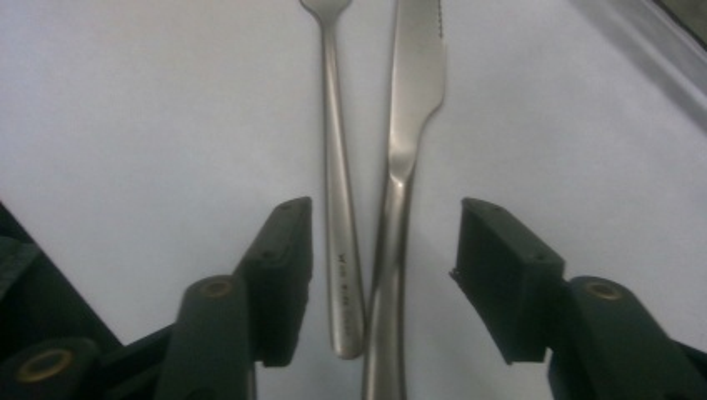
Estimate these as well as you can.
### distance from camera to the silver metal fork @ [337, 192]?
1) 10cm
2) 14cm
2) 14cm

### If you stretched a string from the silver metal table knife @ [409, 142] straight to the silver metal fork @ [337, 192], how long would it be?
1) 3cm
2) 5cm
1) 3cm

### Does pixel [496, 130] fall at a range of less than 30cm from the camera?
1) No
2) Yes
2) Yes

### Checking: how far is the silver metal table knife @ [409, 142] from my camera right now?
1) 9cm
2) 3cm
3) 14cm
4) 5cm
3) 14cm

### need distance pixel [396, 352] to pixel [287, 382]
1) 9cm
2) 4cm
2) 4cm

